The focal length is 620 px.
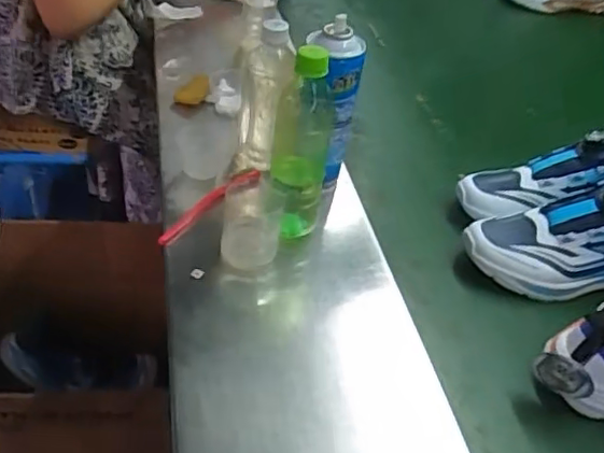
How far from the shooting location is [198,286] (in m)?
0.64

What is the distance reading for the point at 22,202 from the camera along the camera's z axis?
3.537ft

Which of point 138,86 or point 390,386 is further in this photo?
point 138,86

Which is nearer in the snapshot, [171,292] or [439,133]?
[171,292]

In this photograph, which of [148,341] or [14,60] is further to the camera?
[148,341]

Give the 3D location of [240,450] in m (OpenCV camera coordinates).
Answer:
(-0.051, 0.177, 0.501)

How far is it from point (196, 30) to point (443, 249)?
0.61 metres

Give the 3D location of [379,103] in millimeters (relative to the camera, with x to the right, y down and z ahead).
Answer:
(113, -187, 969)

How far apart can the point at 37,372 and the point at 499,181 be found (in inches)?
36.02

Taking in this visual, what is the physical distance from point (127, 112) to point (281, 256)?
1.821 ft

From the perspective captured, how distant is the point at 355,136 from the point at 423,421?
47.4 cm

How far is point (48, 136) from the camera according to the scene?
1.06 m

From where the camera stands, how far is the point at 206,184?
2.471ft

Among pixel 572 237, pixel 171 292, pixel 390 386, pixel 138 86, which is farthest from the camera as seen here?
pixel 138 86

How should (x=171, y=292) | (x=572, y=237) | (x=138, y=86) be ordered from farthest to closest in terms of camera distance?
(x=138, y=86) > (x=572, y=237) > (x=171, y=292)

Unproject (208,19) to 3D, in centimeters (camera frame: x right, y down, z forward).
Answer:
(-17.0, -37.1, 109.4)

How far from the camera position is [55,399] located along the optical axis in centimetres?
79.4

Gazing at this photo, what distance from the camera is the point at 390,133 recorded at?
0.93 meters

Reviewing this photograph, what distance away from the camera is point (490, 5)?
1.42 m

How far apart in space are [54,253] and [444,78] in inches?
31.08

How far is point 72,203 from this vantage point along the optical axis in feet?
4.93

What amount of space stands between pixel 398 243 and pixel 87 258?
0.57 meters

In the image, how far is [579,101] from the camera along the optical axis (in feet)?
4.18
